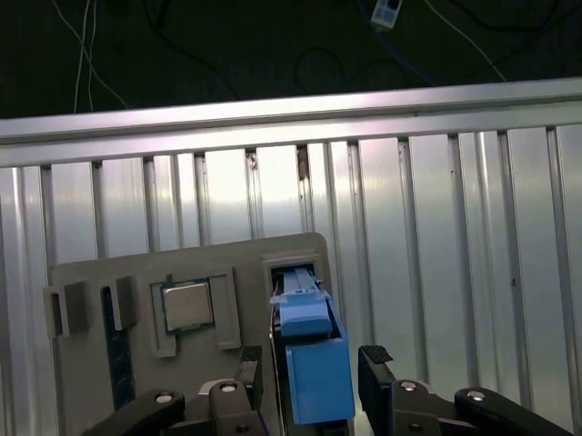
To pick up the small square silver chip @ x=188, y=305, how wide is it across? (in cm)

3.2 centimetres

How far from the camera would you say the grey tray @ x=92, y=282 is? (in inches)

10.5 inches

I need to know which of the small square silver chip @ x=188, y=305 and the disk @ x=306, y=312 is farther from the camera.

The small square silver chip

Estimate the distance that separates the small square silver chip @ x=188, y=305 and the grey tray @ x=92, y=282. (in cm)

7.6 centimetres

